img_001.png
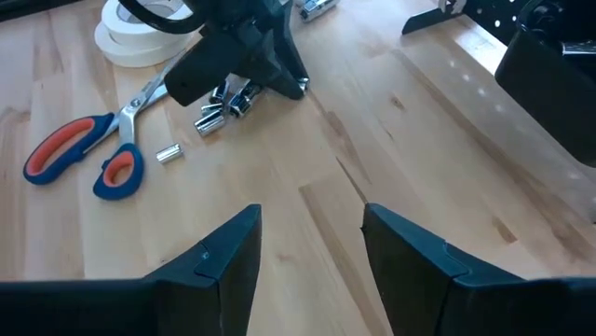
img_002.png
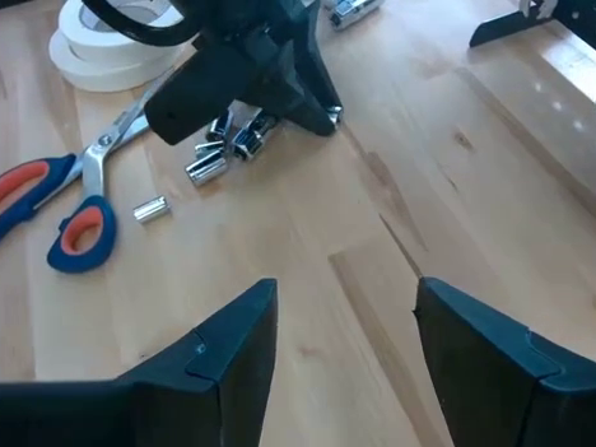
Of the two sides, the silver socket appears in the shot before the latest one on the left.
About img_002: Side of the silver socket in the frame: left.
